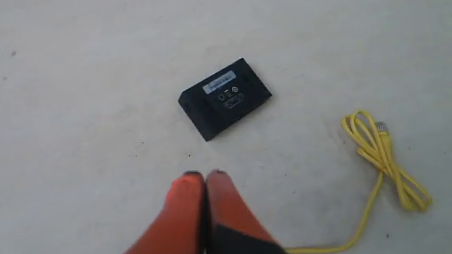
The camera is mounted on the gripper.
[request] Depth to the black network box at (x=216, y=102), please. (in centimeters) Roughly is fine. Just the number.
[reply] 38
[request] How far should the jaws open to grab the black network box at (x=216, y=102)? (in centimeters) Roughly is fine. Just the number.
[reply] 5
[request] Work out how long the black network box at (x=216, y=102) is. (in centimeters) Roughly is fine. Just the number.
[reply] 8
